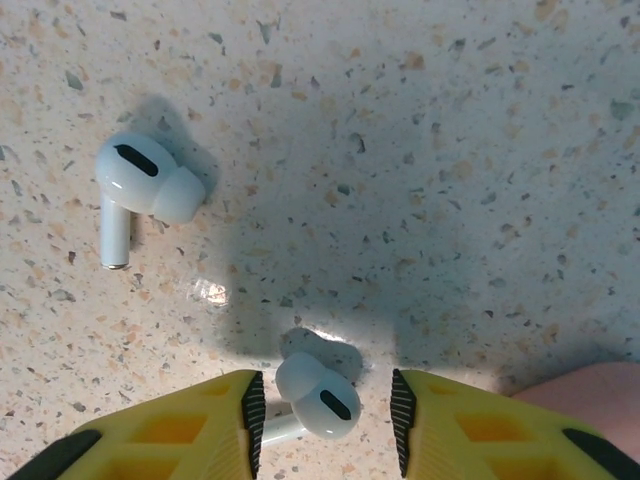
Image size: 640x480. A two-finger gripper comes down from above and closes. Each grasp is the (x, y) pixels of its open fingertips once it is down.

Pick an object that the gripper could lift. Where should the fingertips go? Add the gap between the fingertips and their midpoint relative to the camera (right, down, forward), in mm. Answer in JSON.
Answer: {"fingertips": [[56, 83], [254, 273]], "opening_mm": 58, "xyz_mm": [-36, -14, 87]}

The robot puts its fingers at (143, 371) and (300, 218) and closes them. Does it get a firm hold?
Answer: No

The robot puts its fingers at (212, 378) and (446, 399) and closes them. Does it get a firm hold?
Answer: No

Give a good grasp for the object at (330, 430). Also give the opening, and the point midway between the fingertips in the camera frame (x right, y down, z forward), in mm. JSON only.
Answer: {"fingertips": [[281, 428], [360, 336]], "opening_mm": 37, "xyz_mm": [-1, 37, 101]}

